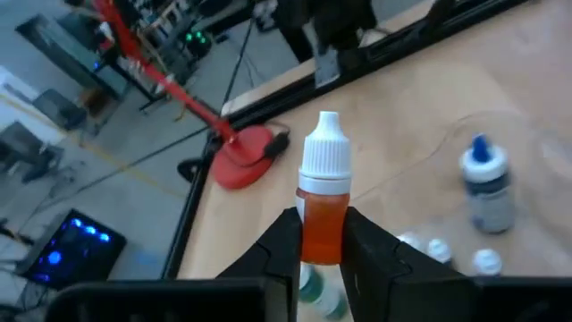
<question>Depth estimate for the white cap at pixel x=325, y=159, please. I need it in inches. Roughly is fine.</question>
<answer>4 inches</answer>
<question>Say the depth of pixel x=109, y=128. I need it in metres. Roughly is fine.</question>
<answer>5.14 metres</answer>
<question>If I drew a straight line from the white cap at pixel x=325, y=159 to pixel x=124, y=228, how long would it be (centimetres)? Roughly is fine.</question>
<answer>296 centimetres</answer>
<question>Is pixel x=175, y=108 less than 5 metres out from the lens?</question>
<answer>yes</answer>
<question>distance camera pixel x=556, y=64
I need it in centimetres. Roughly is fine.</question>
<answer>36 centimetres</answer>
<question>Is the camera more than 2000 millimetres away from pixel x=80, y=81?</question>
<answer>yes</answer>
